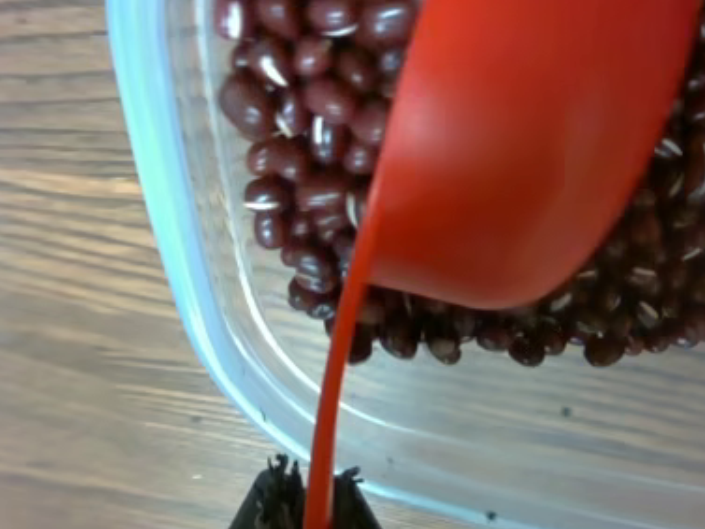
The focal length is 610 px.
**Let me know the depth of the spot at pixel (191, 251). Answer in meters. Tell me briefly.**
Close to 0.09 m.

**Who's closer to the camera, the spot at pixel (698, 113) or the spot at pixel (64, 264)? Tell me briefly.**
The spot at pixel (698, 113), it seems.

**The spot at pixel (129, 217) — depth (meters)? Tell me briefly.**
Depth: 0.19 m.

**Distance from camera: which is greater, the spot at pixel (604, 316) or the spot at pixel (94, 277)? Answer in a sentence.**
The spot at pixel (94, 277) is more distant.

